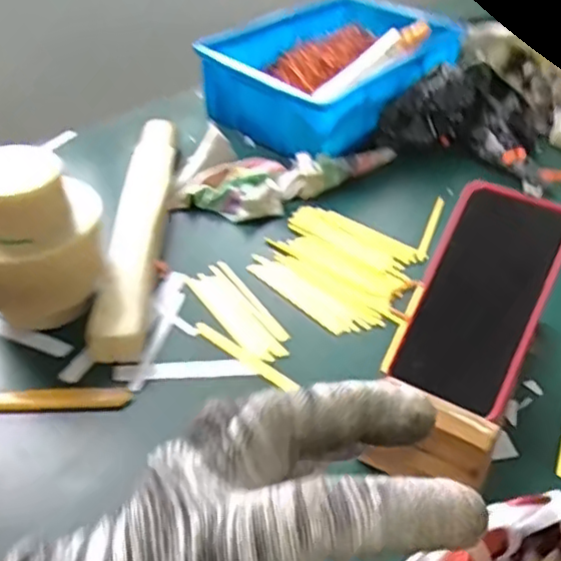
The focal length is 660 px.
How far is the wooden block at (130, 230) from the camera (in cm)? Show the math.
Endpoints: (170, 121), (107, 364)
Real span ≈ 23.9 cm
Apparent span = √((170 − 107)² + (364 − 121)²) = 251 px
Depth = focal length × real span / apparent span = 660 × 23.9 / 251 = 62.8 cm
